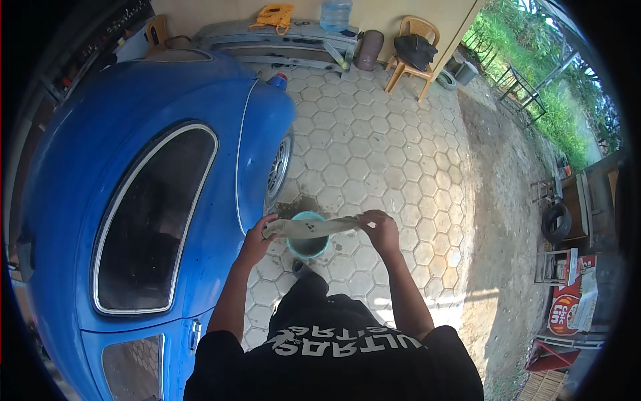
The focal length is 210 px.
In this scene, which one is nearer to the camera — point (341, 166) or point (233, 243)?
point (233, 243)

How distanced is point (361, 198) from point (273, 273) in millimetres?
902

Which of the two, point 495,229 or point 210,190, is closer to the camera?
point 210,190

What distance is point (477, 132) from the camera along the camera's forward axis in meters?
1.939

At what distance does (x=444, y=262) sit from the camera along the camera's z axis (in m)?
1.553

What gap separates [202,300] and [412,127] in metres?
2.136

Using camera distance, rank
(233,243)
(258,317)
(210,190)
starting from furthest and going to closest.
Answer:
(258,317) > (233,243) > (210,190)

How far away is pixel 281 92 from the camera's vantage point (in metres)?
1.069

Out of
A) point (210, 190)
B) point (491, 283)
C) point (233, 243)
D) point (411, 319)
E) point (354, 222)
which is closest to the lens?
point (411, 319)

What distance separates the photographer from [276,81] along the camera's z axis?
3.577 ft

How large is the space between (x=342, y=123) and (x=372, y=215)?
1405 mm

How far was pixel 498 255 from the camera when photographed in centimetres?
163.8

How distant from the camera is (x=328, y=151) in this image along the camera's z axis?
1.674 metres

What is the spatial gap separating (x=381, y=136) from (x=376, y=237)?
147.6 centimetres

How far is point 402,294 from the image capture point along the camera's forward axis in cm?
44.0

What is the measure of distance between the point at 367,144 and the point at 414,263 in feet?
3.598

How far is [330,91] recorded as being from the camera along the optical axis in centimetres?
178.2

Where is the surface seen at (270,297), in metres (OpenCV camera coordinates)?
(-0.364, 0.664, 1.414)

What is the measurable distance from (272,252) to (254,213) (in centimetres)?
55.6

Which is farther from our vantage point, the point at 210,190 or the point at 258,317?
the point at 258,317

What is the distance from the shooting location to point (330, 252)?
1.528m

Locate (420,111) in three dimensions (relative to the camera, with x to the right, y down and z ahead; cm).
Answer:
(110.0, -105.1, 184.1)

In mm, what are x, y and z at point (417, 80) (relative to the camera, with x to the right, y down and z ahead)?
(1184, -1540, 1898)
